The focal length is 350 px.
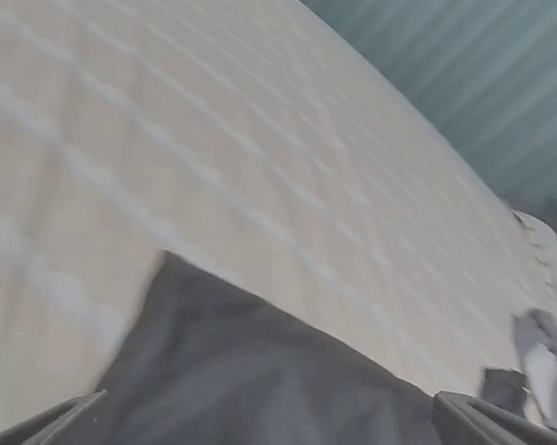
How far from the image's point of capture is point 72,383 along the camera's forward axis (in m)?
0.147

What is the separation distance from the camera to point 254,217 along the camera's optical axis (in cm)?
30.4

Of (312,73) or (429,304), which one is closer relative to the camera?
(429,304)

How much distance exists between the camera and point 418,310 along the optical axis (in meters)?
0.392

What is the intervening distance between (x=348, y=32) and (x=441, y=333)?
4.458 feet

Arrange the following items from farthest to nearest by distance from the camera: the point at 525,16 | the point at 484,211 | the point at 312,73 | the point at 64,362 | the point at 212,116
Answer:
the point at 525,16 > the point at 484,211 > the point at 312,73 > the point at 212,116 > the point at 64,362

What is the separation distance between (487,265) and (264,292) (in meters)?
0.612

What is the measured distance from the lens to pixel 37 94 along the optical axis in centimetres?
22.5

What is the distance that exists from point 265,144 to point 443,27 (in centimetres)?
132.3

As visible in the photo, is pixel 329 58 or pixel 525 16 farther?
pixel 525 16

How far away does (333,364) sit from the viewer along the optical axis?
249 millimetres

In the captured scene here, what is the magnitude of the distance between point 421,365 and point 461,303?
19.4 centimetres

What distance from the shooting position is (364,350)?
0.965 ft

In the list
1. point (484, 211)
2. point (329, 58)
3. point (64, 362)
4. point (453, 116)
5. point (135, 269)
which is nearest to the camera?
point (64, 362)

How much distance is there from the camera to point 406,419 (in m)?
0.264

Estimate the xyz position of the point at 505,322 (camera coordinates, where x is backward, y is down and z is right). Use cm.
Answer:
(-56.8, 18.3, 42.1)

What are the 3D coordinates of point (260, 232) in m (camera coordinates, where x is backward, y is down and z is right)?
(-0.298, 0.008, -0.015)

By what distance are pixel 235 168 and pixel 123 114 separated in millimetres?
111

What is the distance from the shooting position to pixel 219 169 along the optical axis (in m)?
0.308

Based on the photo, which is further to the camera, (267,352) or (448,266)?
(448,266)

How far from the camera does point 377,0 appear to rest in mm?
1263

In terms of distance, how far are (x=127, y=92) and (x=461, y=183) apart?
2.992 feet

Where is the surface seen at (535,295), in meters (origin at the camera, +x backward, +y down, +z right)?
(-0.828, 0.198, 0.710)
